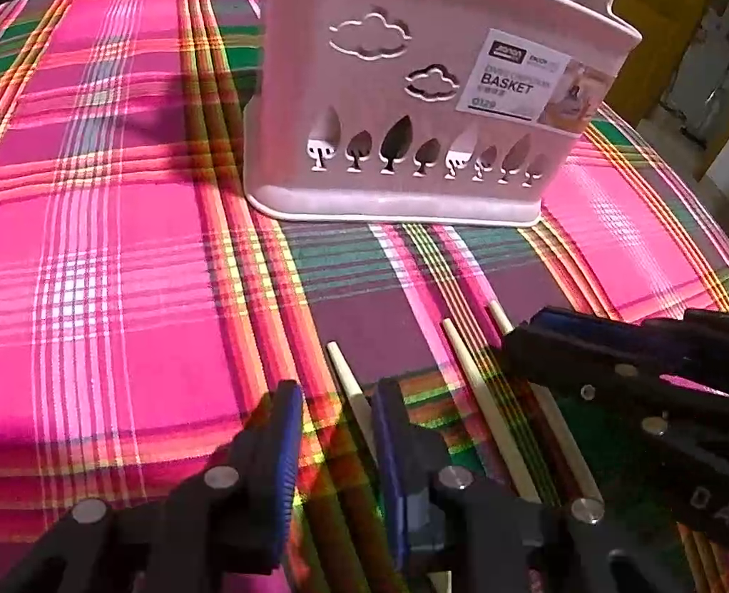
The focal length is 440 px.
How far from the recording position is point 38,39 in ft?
0.738

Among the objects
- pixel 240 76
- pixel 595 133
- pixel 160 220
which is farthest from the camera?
pixel 595 133

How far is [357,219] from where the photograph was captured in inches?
7.03

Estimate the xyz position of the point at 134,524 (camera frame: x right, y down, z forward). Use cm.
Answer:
(-4.2, 4.4, 6.6)

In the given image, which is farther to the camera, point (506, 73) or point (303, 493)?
point (506, 73)

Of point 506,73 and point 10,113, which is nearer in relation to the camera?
point 506,73

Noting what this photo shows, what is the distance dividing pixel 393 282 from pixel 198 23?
10.62 inches

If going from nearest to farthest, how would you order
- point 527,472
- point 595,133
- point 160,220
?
1. point 527,472
2. point 160,220
3. point 595,133

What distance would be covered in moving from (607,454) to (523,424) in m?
0.041

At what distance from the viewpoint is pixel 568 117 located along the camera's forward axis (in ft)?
0.519

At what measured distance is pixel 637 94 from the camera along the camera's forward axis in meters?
1.556

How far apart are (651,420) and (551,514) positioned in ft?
0.127

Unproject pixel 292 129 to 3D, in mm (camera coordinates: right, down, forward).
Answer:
(-25, -58, 145)

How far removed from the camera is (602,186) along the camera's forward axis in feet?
0.840

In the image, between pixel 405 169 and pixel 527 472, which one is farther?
pixel 405 169

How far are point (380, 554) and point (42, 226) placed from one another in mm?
168

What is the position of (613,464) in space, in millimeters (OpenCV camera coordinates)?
(95, 64, 139)

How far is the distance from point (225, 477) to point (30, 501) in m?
0.070

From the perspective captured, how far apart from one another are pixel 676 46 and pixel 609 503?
2.177 m

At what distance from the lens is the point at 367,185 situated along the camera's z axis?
172 millimetres

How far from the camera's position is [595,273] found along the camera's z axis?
20.0 cm

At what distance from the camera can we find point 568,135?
0.168m

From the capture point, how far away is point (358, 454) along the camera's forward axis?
0.124 meters
